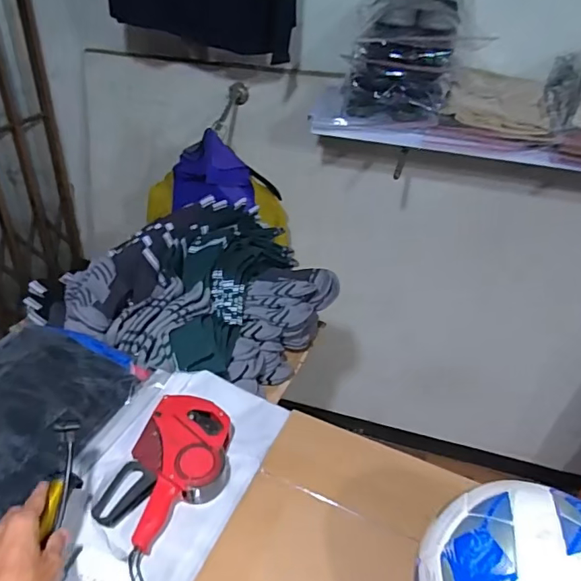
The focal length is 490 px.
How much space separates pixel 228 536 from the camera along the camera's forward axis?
0.596 m

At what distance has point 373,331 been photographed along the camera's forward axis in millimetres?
1820

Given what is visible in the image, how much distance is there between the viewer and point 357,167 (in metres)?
1.572

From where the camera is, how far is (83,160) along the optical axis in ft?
5.866

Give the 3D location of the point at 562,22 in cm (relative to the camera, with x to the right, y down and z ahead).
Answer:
(70.4, -69.3, 136.3)

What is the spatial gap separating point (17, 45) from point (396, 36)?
1242mm

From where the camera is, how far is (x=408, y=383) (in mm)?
1839

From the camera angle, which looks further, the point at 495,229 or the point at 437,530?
the point at 495,229

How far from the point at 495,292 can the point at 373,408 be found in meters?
0.611

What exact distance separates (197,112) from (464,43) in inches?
31.72

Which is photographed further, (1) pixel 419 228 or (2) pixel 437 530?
(1) pixel 419 228

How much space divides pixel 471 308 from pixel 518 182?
433mm

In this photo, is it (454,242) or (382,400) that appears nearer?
(454,242)

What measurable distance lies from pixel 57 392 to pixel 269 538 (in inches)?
15.50

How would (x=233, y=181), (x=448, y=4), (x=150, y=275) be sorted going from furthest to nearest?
(x=233, y=181) > (x=448, y=4) > (x=150, y=275)

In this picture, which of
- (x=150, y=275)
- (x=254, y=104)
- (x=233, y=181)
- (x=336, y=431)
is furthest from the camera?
(x=254, y=104)

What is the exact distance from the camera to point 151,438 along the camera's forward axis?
2.216ft

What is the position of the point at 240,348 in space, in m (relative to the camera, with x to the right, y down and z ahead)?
(-0.098, 0.112, 0.924)

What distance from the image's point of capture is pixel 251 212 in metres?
1.149

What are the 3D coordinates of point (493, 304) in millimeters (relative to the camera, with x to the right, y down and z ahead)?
(674, 51, 1669)

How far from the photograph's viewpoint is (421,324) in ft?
5.785

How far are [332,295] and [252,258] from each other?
187mm

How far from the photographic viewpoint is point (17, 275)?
1833mm
